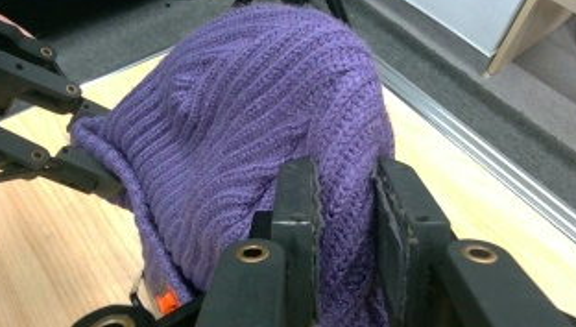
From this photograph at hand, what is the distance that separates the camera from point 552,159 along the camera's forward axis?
1.17 m

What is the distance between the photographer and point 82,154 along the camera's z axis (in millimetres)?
204

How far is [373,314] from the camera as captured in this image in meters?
0.10

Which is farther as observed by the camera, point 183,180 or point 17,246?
point 17,246

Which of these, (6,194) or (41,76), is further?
(6,194)

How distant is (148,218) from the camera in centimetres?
18.4

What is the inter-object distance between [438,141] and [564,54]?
1370 millimetres

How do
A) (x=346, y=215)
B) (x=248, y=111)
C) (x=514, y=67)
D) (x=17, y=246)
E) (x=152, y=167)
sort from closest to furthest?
(x=346, y=215), (x=248, y=111), (x=152, y=167), (x=17, y=246), (x=514, y=67)

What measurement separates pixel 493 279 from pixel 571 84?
5.404 feet

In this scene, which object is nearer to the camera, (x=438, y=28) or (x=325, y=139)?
(x=325, y=139)

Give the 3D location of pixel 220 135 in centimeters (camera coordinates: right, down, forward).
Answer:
(-2.5, -1.0, 15.1)

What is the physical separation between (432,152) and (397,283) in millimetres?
397

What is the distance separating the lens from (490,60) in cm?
133.7

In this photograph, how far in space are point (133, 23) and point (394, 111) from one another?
1.35 metres

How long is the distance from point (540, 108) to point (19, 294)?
145.1 cm

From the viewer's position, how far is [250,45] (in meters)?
0.14

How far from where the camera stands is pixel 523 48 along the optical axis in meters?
1.41

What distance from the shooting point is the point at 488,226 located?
39.5cm

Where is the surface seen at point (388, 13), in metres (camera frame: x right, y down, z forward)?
(0.399, -0.589, 1.559)

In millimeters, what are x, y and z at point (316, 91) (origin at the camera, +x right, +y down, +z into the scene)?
(8, -21, 115)

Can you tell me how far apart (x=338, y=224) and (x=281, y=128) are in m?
0.04

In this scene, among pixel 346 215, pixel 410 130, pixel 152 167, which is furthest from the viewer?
pixel 410 130

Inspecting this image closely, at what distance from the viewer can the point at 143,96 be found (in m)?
0.19
